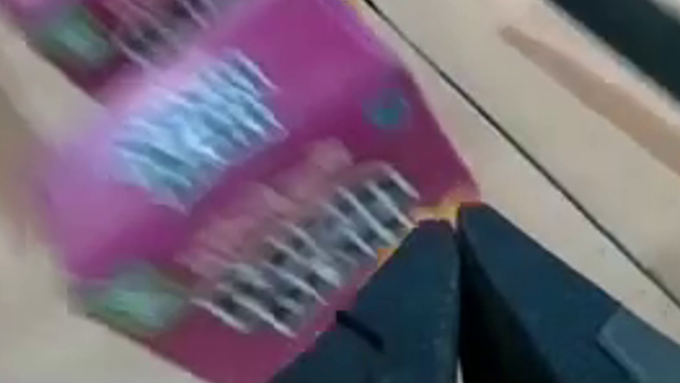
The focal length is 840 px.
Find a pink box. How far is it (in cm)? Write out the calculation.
Location: (262, 161)
Endpoints: (99, 318), (392, 56)
Apparent size = sqrt((392 - 99)^2 + (318 - 56)^2) = 393 px
Real size ≈ 7.1 cm
Depth = focal length * real size / apparent size = 840 * 7.1 / 393 = 15.2 cm
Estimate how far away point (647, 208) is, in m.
0.292
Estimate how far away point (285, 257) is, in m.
0.169
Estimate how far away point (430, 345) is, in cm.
6.8
